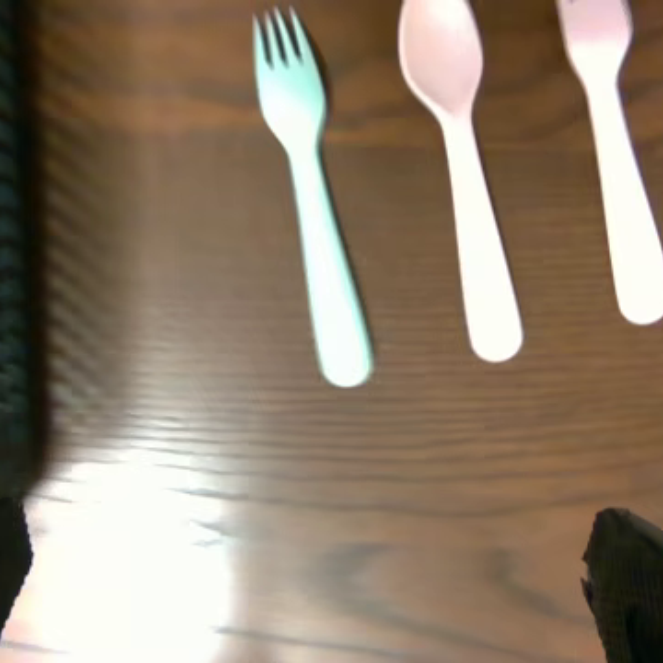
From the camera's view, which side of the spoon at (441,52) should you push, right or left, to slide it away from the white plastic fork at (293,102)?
left
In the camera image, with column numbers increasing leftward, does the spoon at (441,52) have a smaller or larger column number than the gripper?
smaller
